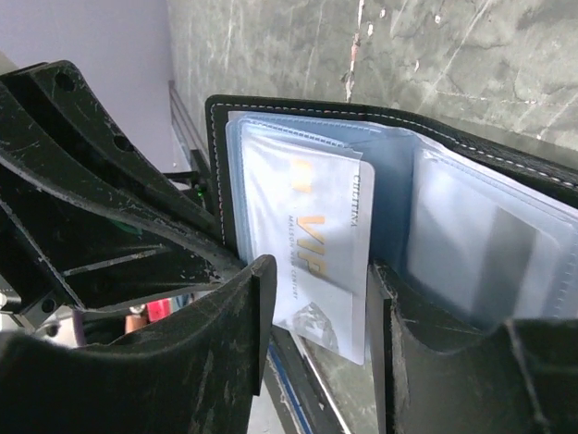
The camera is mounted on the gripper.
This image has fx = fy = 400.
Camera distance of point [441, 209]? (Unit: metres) Approximately 0.110 m.
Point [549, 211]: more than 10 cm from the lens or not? Nope.
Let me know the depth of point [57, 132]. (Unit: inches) Somewhere near 7.0 in.
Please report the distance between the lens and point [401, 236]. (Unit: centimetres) Its depth is about 13.0 cm.
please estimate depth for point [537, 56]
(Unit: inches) Depth: 3.4 in.
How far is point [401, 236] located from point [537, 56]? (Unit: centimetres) Best guess: 6.5 cm.
